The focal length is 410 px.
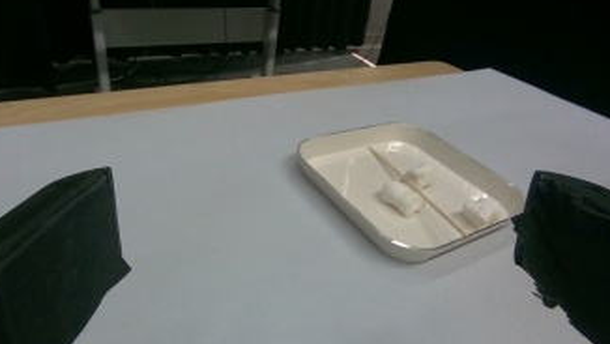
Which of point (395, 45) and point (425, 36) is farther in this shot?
point (395, 45)

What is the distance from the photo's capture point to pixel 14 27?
53.74 inches

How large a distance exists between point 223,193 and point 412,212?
14.6cm

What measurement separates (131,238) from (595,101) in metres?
0.988

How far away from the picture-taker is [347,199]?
1.064 feet

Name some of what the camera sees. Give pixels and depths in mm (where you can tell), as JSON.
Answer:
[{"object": "stick", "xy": [420, 197], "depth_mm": 325}, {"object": "tray", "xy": [332, 176]}]

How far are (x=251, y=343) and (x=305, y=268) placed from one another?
6.3 cm

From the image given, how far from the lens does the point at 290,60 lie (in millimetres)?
2241

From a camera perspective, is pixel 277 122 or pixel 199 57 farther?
pixel 199 57

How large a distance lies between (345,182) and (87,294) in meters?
0.281

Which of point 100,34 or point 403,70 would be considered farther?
point 100,34

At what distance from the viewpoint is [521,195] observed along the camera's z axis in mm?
339

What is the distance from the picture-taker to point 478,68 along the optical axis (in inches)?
45.78

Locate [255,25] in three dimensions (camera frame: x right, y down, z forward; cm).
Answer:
(-21.9, -64.4, 175.5)

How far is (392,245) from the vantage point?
0.880ft

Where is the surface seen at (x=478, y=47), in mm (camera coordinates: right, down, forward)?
(478, -346, 1152)

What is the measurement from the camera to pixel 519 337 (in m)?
0.243

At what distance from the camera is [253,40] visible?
1795 millimetres
